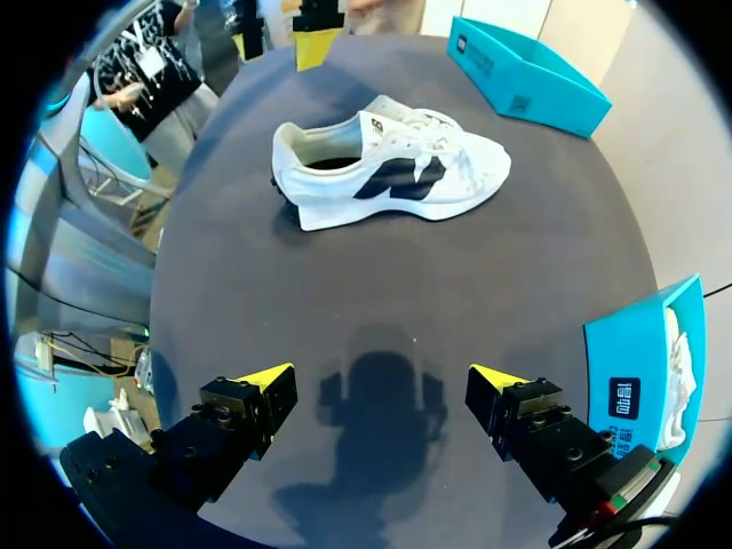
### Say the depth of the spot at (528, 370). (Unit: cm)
23.3 centimetres.

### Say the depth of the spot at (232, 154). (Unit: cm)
32.3 centimetres.

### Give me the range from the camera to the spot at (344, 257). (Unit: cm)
26.9 centimetres.

